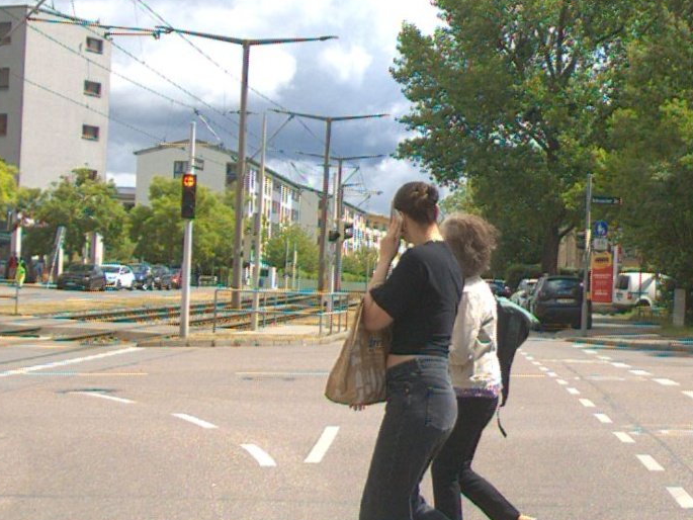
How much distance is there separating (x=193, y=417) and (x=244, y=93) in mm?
45762

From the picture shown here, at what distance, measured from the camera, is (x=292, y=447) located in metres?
13.5

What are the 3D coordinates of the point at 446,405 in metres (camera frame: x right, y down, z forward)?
(0.38, 0.53, 6.28)

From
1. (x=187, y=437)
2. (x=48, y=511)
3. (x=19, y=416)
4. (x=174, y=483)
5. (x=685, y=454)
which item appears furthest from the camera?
(x=19, y=416)

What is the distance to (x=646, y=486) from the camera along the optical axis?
36.4 ft

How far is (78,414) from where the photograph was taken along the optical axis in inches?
651

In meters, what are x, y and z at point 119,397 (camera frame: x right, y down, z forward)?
(-2.48, 1.45, 18.65)

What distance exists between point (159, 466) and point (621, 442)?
426 cm

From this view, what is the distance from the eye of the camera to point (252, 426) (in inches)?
604

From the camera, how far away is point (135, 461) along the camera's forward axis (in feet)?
40.5

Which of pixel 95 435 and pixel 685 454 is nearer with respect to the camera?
pixel 685 454

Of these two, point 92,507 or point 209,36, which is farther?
point 209,36

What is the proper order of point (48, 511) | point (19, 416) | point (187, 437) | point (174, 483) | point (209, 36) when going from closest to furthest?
point (48, 511)
point (174, 483)
point (187, 437)
point (19, 416)
point (209, 36)

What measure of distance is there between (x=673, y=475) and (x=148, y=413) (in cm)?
660

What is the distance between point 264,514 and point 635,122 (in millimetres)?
51045

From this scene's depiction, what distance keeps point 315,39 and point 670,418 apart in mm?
46133

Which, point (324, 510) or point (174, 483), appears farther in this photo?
point (174, 483)

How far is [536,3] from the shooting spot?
259 feet

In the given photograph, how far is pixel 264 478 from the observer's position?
37.8 ft

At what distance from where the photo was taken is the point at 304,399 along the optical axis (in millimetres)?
18782

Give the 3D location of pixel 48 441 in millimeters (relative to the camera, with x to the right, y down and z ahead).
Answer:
(-2406, 1412, 13779)

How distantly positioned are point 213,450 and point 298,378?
32.2ft

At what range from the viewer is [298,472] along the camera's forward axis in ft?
38.8
